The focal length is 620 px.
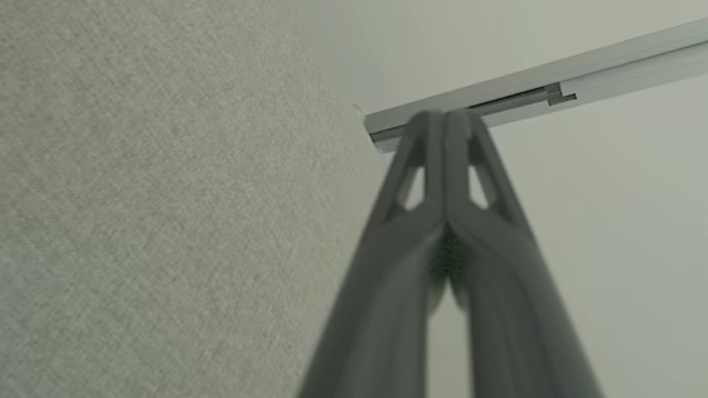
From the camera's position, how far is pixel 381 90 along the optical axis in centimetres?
73.6

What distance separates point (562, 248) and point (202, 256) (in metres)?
0.637

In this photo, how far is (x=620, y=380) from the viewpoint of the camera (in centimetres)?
90.8

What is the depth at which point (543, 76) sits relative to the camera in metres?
0.670

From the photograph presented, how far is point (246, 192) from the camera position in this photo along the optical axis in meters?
0.295

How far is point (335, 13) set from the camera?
69.4 centimetres

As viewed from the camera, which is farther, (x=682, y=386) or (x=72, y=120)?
(x=682, y=386)

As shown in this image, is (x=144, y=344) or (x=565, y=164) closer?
(x=144, y=344)

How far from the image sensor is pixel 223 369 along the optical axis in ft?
0.858

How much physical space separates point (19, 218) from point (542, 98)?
0.578m

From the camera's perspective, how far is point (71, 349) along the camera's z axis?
0.683ft

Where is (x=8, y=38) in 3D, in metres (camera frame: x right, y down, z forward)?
(-0.107, -0.051, 0.205)

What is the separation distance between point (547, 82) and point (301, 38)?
15.20 inches

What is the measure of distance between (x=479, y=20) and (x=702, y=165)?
0.323 metres

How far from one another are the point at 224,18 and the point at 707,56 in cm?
54.3

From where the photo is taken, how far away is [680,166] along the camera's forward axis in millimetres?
693

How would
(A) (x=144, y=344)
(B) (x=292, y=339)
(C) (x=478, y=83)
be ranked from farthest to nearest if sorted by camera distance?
1. (C) (x=478, y=83)
2. (B) (x=292, y=339)
3. (A) (x=144, y=344)

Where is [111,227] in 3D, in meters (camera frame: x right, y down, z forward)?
(-0.079, 0.008, 0.227)

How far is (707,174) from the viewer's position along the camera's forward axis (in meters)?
0.688

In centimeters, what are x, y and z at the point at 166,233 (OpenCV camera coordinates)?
(-6.7, 1.2, 24.8)

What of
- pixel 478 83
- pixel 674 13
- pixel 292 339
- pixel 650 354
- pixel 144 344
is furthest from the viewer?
pixel 650 354

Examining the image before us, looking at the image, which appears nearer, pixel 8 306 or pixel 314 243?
pixel 8 306

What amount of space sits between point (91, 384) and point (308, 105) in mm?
199
